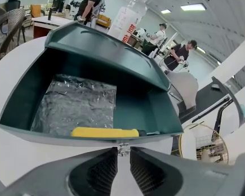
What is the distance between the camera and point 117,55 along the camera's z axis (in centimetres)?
15.8

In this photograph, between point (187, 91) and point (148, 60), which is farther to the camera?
point (187, 91)

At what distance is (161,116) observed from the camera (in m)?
0.179

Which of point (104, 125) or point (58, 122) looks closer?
point (58, 122)

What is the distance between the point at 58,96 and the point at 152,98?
20.1cm

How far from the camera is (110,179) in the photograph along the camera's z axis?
7.4 cm

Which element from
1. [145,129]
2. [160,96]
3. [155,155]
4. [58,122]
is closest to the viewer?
[155,155]

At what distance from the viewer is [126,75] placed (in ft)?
0.494

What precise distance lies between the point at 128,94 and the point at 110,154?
13.3 cm

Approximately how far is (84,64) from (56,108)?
0.078 meters

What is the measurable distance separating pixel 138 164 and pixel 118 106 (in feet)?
0.346

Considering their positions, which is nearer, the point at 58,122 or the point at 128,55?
the point at 58,122

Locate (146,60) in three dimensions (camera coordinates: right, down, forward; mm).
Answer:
(72, -115, 241)

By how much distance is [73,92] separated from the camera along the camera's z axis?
0.411ft

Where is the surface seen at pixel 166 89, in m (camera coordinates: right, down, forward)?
(0.100, -0.020, 0.181)

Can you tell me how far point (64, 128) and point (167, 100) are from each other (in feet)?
0.662

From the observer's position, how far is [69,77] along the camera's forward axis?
0.132 meters

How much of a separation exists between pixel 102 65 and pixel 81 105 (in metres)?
0.070

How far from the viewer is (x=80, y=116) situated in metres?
0.116

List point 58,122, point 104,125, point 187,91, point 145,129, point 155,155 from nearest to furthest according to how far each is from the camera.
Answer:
point 155,155, point 58,122, point 104,125, point 145,129, point 187,91

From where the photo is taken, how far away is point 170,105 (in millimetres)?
171

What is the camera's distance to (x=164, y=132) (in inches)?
6.43

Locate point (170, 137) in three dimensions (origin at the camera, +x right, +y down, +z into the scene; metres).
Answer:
(0.131, 0.106, 0.195)
